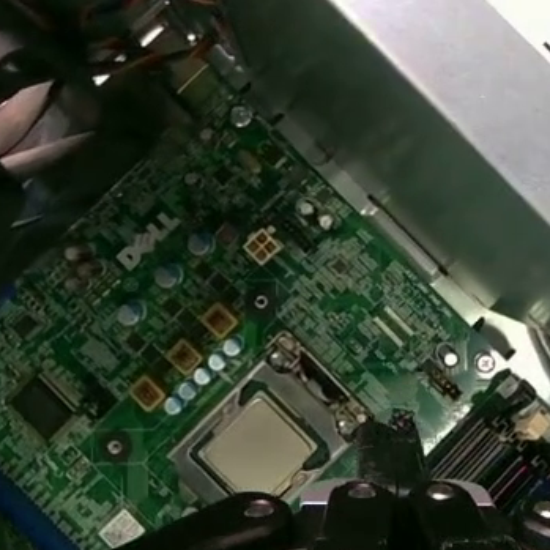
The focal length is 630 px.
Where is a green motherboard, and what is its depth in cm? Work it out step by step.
Pixel: (199, 352)
Edge pixels: (52, 519), (359, 216)
Size in pixels = √((359 − 52)² + (519 − 216)²) = 431 px
Real size ≈ 15.9 cm
Depth = focal length × real size / size in pixels = 630 × 15.9 / 431 = 23.2 cm
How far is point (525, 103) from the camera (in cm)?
10.1
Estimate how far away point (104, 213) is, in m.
0.235
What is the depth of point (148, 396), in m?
0.224
